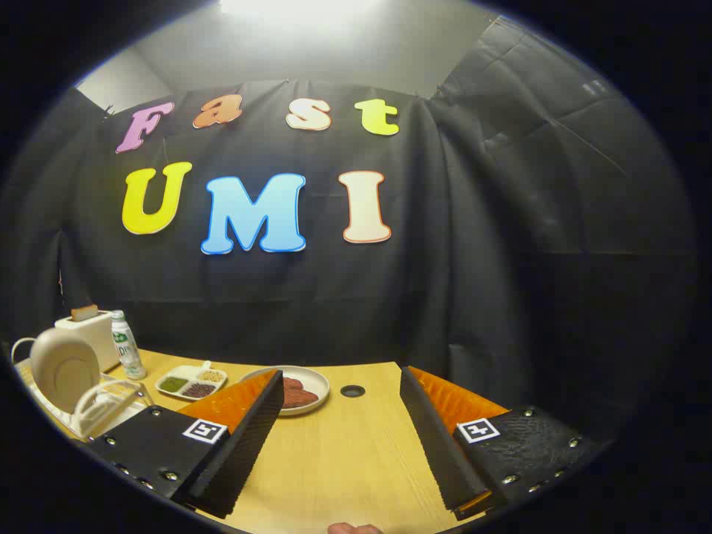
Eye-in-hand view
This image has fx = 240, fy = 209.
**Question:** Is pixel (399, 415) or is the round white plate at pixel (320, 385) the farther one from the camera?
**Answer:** the round white plate at pixel (320, 385)

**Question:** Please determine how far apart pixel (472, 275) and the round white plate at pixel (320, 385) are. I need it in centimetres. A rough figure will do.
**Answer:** about 59cm

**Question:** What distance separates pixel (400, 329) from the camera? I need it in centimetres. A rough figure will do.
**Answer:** about 80cm

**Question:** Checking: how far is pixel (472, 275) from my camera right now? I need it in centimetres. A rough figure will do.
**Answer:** about 73cm

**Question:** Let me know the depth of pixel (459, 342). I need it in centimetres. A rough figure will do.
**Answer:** about 74cm

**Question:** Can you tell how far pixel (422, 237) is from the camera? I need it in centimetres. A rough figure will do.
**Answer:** about 82cm

